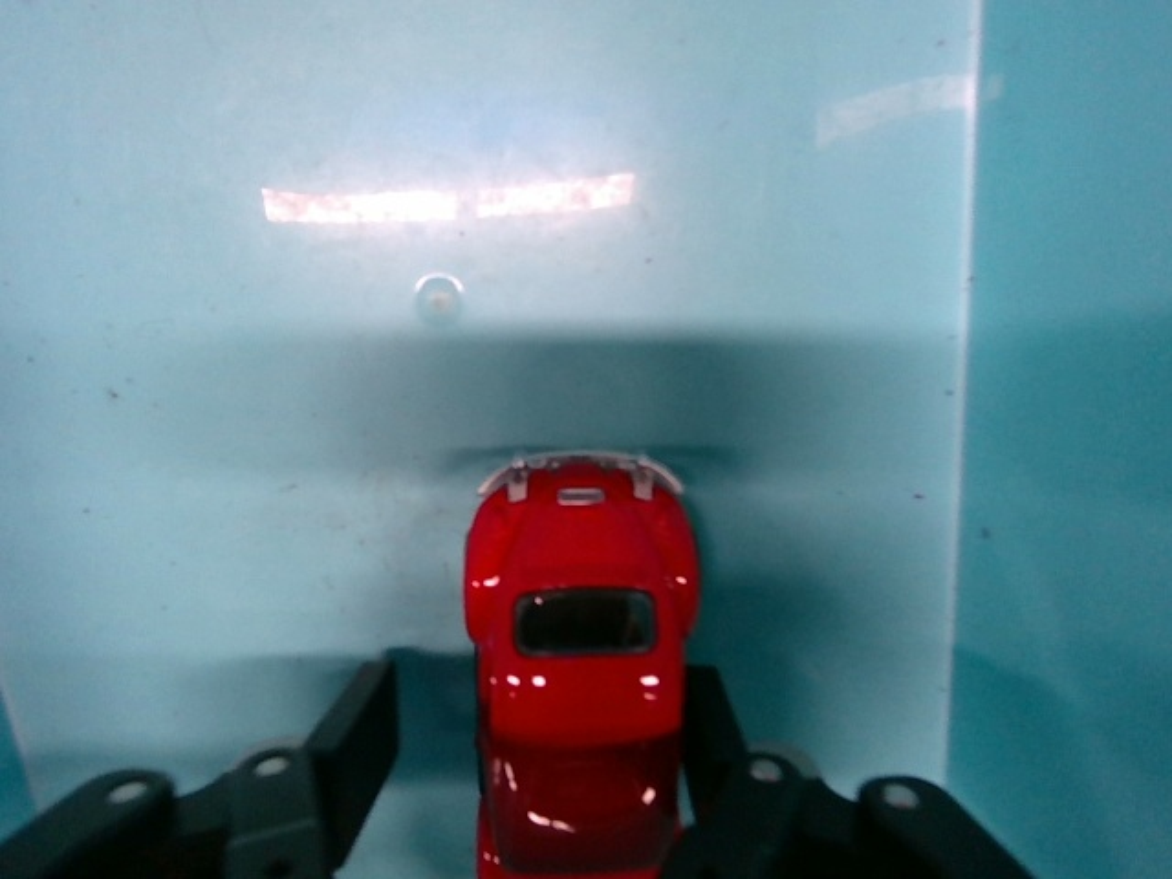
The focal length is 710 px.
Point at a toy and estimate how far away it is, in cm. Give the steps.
Location: (583, 568)
Endpoints: (477, 666), (684, 663)
Span in the image = √((684 − 477)² + (666 − 663)²) = 207 px
Physical span ≈ 3.7 cm
Distance from the camera = focal length × physical span ÷ span in the image = 710 × 3.7 ÷ 207 = 12.7 cm
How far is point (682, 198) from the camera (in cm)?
14.1
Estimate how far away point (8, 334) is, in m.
0.14
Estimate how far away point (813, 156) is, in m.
0.14
